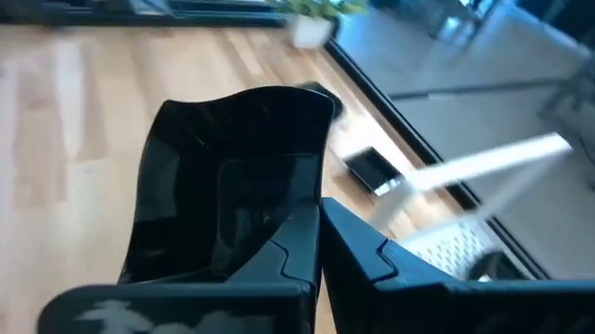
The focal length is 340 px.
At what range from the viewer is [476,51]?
3155mm

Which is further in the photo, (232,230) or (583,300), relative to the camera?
(232,230)

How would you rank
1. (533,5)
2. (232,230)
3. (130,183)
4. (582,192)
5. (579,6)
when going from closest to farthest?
(232,230) → (130,183) → (582,192) → (579,6) → (533,5)

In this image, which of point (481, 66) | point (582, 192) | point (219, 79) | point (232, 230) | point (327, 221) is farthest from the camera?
point (481, 66)

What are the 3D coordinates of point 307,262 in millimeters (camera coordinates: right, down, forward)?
(2, 19, 66)

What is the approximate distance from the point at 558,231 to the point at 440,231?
1833 mm

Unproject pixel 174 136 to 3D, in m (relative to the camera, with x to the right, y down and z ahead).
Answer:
(-0.052, -0.013, 0.143)

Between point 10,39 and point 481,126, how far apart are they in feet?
8.118

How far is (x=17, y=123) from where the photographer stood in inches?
14.31

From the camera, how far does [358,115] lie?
0.542 metres

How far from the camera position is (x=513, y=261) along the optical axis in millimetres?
404

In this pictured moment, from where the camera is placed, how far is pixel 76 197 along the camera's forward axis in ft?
1.069

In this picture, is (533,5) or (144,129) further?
(533,5)

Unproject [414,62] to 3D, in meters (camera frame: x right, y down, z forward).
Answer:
(0.937, -0.835, 2.692)

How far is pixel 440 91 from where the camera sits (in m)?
2.477

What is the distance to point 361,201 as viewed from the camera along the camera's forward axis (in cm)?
42.1

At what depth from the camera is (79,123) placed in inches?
15.20

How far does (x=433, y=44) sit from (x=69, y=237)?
129.85 inches

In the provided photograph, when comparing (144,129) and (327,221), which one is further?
(144,129)

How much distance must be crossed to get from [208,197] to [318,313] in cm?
21.7

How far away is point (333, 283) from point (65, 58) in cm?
52.3

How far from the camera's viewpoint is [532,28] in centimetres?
356.7

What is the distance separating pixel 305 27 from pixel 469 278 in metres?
0.464
